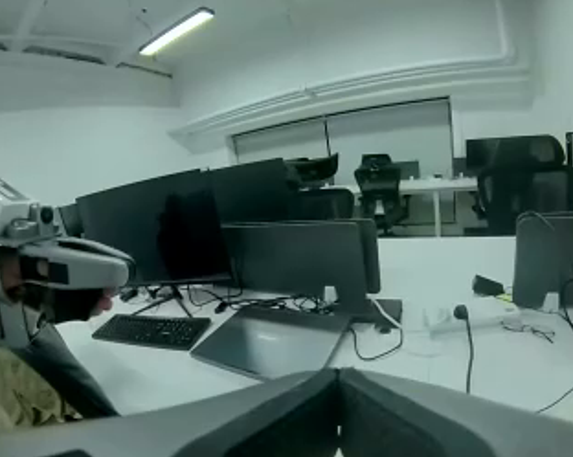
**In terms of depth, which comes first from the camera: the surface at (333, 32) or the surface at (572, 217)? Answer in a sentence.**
In the depth comparison of the surface at (333, 32) and the surface at (572, 217), the closer one is the surface at (572, 217).

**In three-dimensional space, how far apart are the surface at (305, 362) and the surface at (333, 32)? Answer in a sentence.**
The surface at (305, 362) and the surface at (333, 32) sit about 385.3 cm from each other.

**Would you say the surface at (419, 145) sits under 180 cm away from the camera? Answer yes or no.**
no

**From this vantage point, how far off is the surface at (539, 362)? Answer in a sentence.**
The surface at (539, 362) lies at roughly 38.6 cm from the camera.

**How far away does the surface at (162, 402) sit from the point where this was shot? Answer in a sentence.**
The photo places the surface at (162, 402) at a depth of 55.0 cm.

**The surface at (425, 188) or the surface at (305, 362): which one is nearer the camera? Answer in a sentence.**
Out of the surface at (425, 188) and the surface at (305, 362), closest to the camera is the surface at (305, 362).

